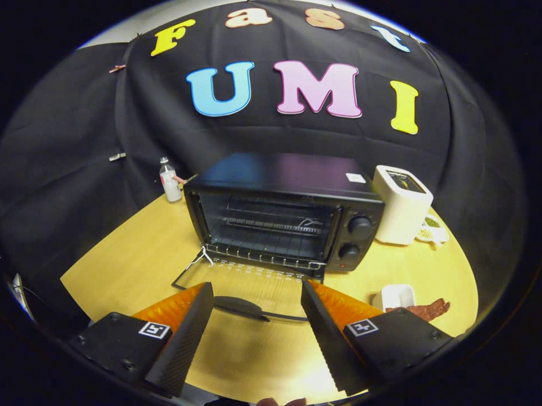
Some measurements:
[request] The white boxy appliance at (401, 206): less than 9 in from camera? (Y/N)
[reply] N.
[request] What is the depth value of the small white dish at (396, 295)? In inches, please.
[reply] 9.2 in.
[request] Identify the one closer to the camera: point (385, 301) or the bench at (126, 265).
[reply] Point (385, 301).
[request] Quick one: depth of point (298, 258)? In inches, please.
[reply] 13.1 in.
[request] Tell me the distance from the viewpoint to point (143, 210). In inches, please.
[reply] 23.2 in.
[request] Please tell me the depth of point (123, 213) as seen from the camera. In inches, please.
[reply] 32.5 in.
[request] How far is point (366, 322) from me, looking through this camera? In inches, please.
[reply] 2.5 in.
